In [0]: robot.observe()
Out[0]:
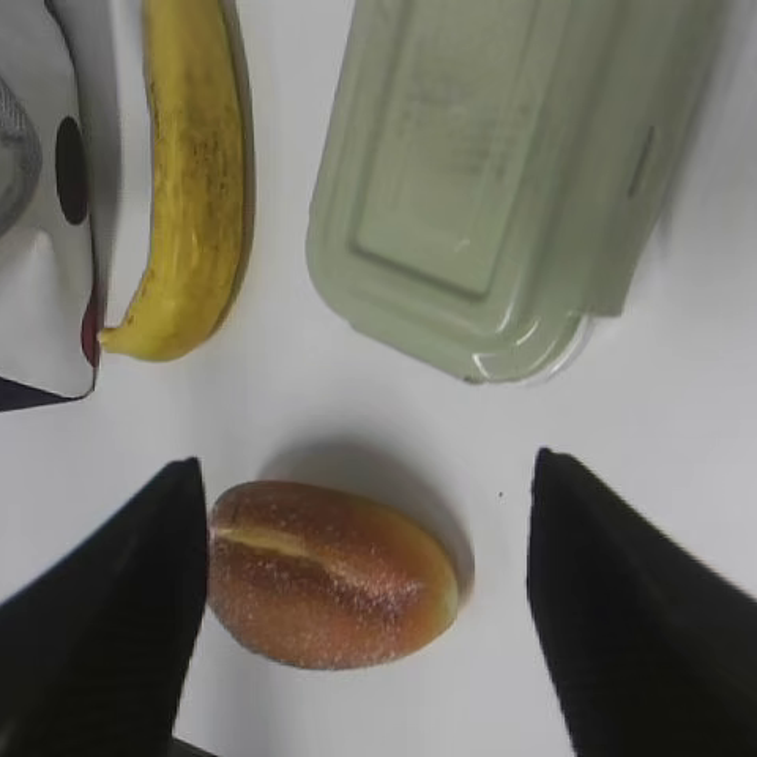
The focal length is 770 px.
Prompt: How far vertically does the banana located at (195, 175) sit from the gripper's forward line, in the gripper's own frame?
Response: up by 0.004 m

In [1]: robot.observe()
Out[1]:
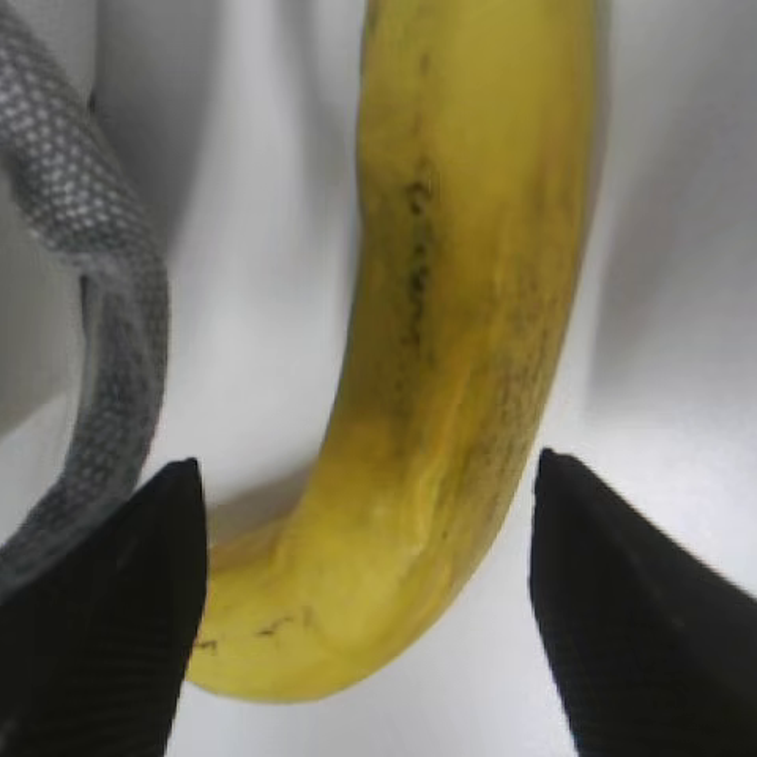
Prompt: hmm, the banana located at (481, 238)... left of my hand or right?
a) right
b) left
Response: a

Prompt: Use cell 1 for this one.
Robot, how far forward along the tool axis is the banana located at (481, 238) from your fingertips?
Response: 0.011 m

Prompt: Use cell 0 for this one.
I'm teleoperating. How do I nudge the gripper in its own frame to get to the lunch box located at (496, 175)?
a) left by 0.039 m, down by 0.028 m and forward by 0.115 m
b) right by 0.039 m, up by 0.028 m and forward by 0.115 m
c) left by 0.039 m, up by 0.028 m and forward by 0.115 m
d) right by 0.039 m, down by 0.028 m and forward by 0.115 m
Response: b

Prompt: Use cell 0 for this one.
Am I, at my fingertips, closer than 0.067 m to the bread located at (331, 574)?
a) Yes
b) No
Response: b

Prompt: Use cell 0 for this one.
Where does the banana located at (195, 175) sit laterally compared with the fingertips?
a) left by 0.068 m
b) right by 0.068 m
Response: a

